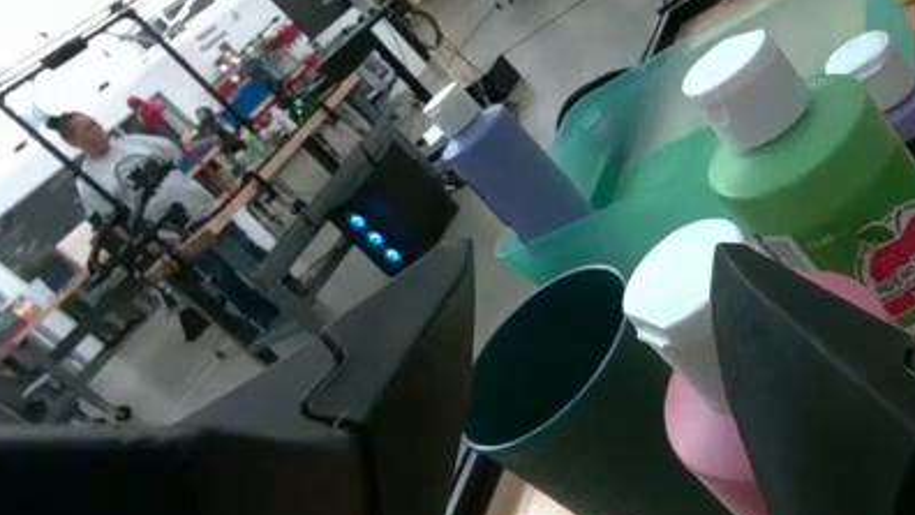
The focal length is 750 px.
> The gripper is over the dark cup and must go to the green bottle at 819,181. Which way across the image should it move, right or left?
Right.
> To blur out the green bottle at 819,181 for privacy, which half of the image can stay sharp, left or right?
Left.
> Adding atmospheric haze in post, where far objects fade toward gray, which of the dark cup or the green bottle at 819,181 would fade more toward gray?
The dark cup.
